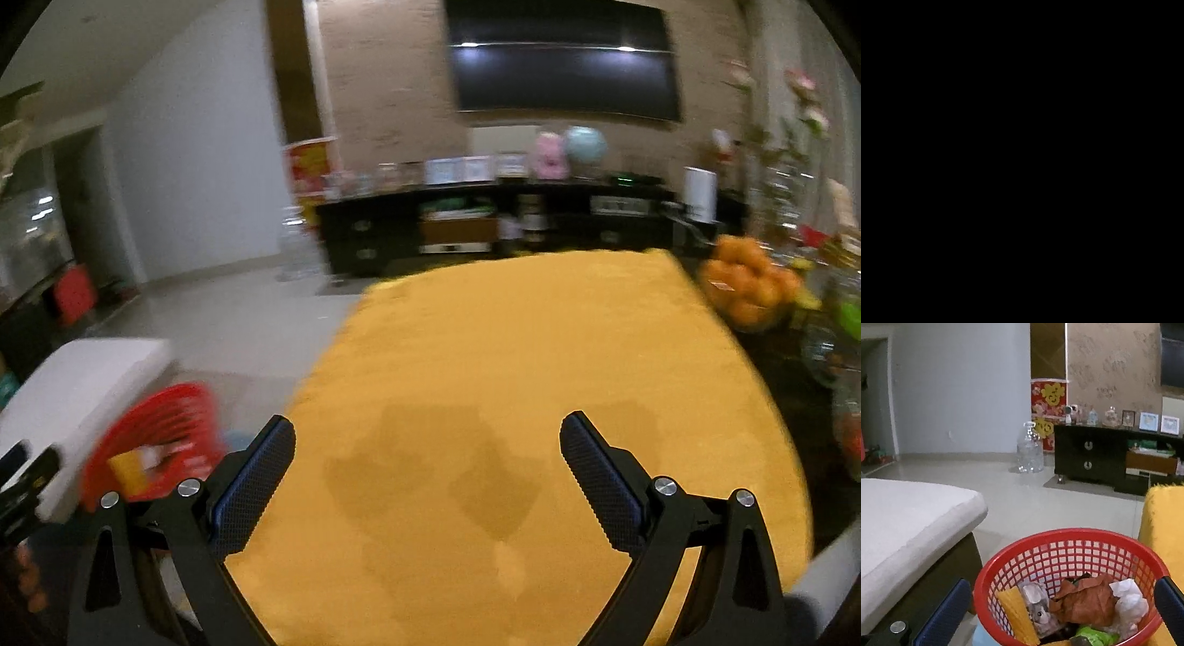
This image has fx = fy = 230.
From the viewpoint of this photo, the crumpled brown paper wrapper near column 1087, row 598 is 0.236 meters away.
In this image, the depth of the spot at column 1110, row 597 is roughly 0.229 meters.
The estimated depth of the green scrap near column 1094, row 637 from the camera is 0.191 meters.
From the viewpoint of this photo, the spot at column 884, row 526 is 0.420 meters away.
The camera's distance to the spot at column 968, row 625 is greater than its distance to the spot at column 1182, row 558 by 0.356 meters.
